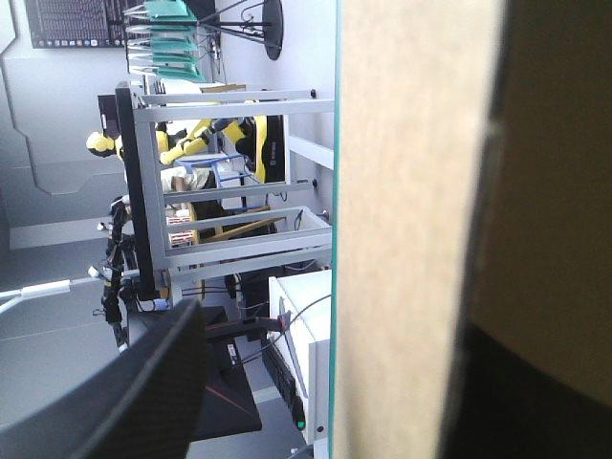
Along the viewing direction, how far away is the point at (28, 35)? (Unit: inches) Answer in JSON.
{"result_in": 175.4}

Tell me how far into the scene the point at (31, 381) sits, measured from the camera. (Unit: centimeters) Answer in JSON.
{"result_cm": 337.3}

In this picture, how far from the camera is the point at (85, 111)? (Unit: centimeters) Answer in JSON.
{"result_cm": 468.5}

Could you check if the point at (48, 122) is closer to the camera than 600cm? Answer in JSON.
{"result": true}

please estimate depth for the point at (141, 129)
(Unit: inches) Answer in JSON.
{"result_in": 74.1}

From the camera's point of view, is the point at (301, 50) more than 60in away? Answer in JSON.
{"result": true}

